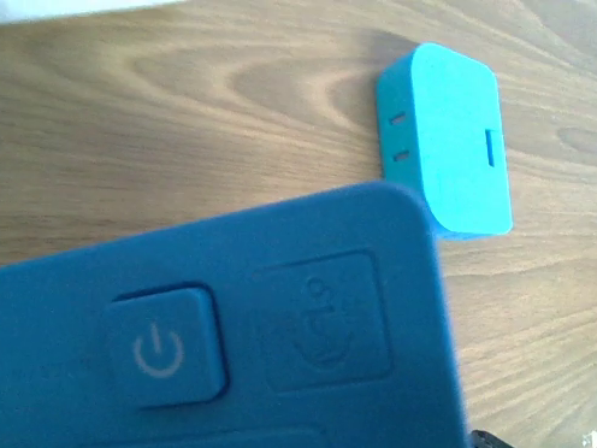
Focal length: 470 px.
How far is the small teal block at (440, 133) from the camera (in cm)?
15.9
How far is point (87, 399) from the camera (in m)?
0.06
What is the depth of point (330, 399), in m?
0.06
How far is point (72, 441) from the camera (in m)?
0.06
